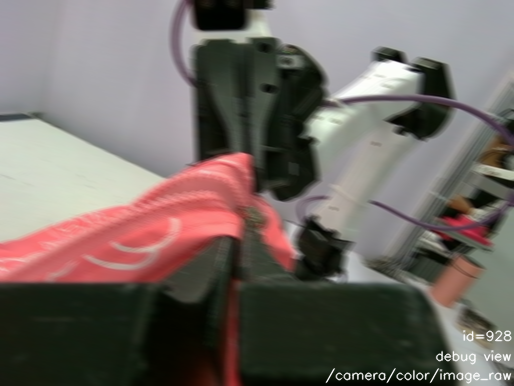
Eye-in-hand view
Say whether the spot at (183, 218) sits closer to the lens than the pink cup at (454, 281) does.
yep

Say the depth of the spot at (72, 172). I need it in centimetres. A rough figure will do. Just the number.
64

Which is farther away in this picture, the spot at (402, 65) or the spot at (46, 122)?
spot at (46, 122)

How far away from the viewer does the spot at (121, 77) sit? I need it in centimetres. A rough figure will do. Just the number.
81

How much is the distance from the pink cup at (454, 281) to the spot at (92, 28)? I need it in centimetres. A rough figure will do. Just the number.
112

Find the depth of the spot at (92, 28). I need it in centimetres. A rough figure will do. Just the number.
79

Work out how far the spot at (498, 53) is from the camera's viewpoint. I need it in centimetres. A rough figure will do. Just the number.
68

